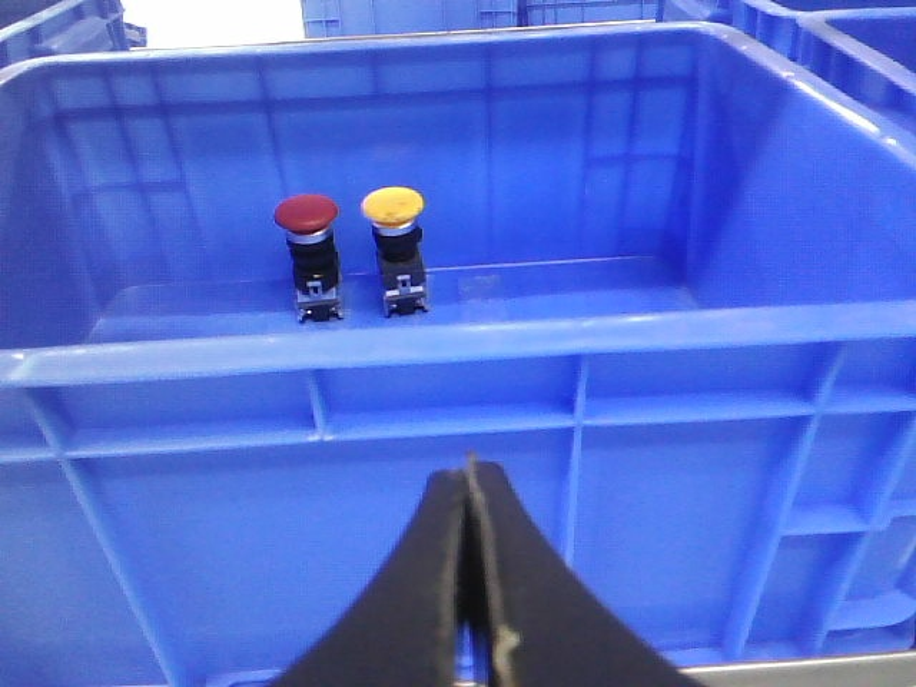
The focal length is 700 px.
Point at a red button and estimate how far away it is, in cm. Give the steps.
Pixel: (308, 215)
Endpoints: (275, 213), (338, 213)
Size in pixels = 338 − 275 = 63 px
Physical size ≈ 3.8 cm
Distance from the camera = focal length × physical size ÷ size in pixels = 700 × 3.8 ÷ 63 = 42.2 cm
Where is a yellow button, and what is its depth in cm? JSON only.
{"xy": [394, 208], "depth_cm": 43.6}
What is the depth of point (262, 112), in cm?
44.7
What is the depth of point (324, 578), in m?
0.23
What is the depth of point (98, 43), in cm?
63.6
